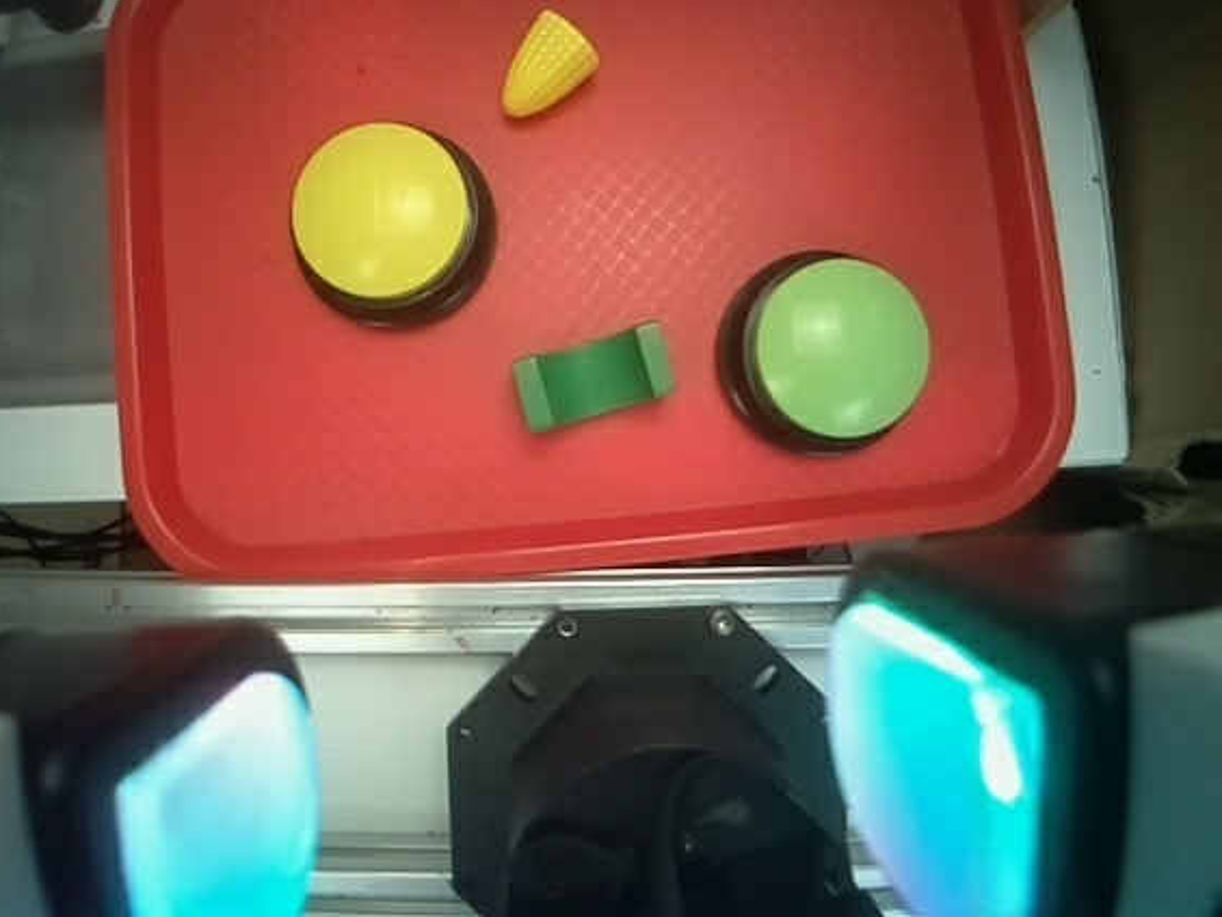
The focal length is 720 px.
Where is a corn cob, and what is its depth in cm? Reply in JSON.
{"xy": [550, 65], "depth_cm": 29.4}
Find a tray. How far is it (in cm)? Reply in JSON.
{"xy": [182, 504], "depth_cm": 29.5}
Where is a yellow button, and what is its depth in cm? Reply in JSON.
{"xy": [379, 213], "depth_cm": 27.9}
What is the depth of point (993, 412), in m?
0.309
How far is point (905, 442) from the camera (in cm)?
30.6
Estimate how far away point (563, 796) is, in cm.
19.9
